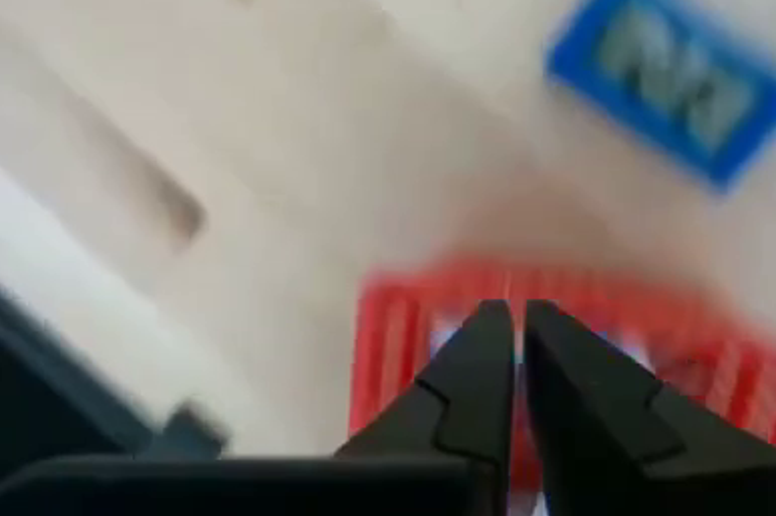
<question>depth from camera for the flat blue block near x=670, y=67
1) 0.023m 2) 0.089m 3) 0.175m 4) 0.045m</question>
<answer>3) 0.175m</answer>
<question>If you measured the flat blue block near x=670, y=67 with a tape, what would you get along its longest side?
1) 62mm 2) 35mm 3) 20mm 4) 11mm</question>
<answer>1) 62mm</answer>
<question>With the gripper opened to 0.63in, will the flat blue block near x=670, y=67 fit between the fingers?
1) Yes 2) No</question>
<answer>2) No</answer>
